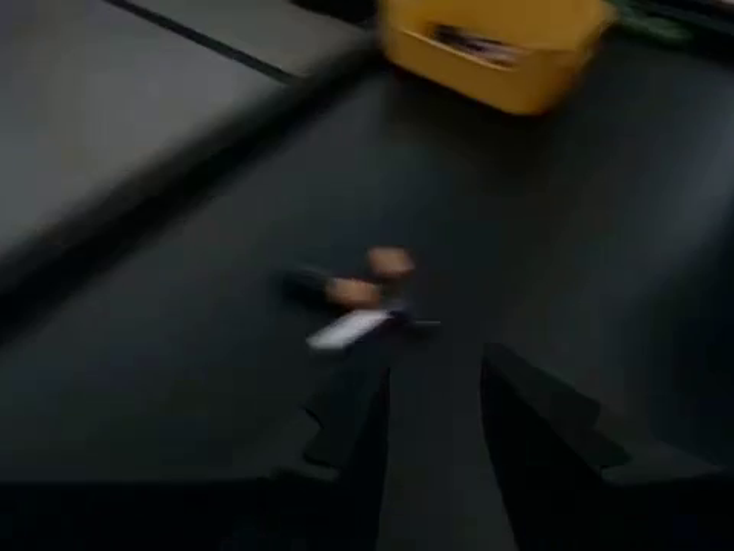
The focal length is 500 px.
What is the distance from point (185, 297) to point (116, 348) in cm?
4.0

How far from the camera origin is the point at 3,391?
22.3cm

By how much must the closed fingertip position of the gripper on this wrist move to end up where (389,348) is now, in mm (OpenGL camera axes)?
(-3, -15, -131)

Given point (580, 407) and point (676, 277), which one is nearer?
point (580, 407)

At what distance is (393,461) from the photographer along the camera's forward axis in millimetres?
206

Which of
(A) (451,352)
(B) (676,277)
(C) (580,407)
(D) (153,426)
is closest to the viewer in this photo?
(C) (580,407)

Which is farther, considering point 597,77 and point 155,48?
point 155,48

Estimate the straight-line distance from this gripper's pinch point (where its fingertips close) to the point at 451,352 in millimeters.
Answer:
133

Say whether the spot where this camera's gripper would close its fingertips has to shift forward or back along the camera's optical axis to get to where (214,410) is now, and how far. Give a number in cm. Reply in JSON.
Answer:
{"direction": "forward", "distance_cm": 11.0}

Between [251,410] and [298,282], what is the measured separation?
2.63 inches

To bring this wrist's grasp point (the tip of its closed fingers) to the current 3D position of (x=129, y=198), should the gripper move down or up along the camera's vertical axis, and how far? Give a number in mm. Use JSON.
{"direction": "up", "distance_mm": 63}

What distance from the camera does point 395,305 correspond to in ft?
0.799

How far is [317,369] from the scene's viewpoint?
0.762 feet

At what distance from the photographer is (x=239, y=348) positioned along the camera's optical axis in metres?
0.239

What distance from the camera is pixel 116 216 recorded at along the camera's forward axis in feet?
0.892

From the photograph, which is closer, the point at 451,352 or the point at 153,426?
the point at 153,426

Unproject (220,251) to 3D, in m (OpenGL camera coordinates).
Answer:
(-0.081, 0.013, -0.277)

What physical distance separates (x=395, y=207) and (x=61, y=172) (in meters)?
1.512

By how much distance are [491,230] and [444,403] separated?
0.115 meters

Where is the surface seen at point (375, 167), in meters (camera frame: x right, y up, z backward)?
(0.006, 0.070, -0.324)

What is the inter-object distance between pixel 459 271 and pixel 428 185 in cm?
7.1

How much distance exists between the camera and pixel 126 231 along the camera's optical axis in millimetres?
278

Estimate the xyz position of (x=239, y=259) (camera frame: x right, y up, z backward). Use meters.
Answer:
(-0.070, 0.009, -0.274)

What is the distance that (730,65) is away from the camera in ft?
1.383

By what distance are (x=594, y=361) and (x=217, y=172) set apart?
0.242 metres

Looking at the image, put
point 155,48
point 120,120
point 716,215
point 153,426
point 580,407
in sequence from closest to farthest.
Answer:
point 580,407 → point 153,426 → point 716,215 → point 120,120 → point 155,48

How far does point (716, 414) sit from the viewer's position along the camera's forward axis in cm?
22.0
